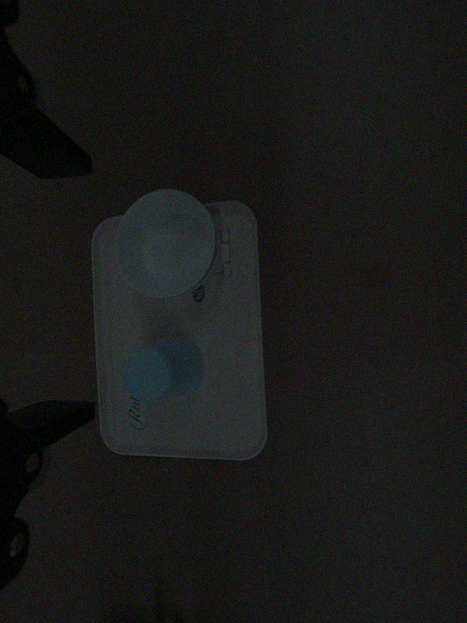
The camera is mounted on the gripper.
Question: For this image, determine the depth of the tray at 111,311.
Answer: 496 mm.

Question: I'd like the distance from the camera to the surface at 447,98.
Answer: 396 mm.

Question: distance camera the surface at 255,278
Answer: 447 mm.

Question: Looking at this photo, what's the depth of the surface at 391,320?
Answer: 409 mm.

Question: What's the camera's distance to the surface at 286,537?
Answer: 437 mm.

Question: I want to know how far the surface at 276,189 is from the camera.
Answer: 442 mm.

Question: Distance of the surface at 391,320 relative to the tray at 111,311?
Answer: 343 mm.

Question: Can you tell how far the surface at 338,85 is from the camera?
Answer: 424 mm.

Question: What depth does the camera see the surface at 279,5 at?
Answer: 441 mm.

